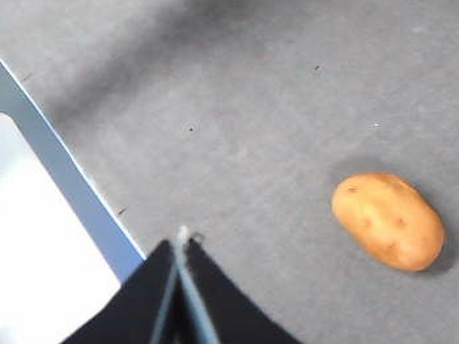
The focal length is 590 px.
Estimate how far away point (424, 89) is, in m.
0.564
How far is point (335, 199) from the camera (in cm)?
49.3
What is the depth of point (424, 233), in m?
0.447
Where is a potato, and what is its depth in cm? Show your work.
Location: (377, 207)
Endpoints: (351, 177), (430, 263)
Size in the image = sqrt((430 - 351)^2 + (263 - 177)^2) = 117 px
True size: about 8.8 cm
Distance = focal length * true size / size in the image = 590 * 8.8 / 117 = 44.4 cm
